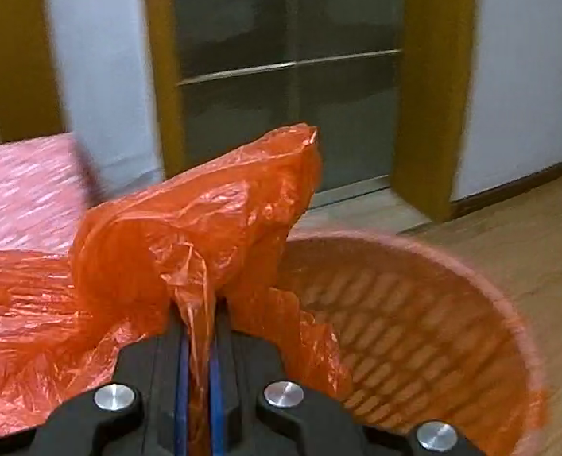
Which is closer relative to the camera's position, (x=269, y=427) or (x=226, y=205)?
(x=269, y=427)

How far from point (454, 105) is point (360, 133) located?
1.257 ft

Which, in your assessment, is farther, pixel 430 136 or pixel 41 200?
pixel 430 136

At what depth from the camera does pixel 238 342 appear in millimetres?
99

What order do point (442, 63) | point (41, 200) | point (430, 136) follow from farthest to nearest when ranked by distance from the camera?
point (430, 136) → point (442, 63) → point (41, 200)

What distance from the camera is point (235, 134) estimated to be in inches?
60.09

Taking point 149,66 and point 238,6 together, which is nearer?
point 149,66

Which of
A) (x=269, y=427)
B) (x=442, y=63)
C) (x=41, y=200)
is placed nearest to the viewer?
(x=269, y=427)

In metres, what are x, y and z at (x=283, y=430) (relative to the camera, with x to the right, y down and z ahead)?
(0.001, 0.033, 0.076)

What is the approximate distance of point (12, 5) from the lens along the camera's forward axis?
0.787 meters

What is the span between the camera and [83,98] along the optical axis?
971mm

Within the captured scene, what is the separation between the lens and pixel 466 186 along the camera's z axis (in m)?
1.743

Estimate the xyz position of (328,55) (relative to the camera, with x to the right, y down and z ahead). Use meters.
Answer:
(0.167, -0.556, 1.530)

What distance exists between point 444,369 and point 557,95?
1849 mm

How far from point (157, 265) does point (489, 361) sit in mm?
312

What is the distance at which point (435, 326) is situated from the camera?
402mm

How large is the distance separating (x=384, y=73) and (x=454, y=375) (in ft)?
4.782

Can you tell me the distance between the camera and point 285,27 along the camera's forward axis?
4.630 ft

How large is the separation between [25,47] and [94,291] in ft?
3.072

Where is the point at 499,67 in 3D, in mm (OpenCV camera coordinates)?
(783, -532, 1533)

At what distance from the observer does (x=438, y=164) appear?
165.1 centimetres

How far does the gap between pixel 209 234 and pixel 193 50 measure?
1.330 meters

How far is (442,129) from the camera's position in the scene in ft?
5.193
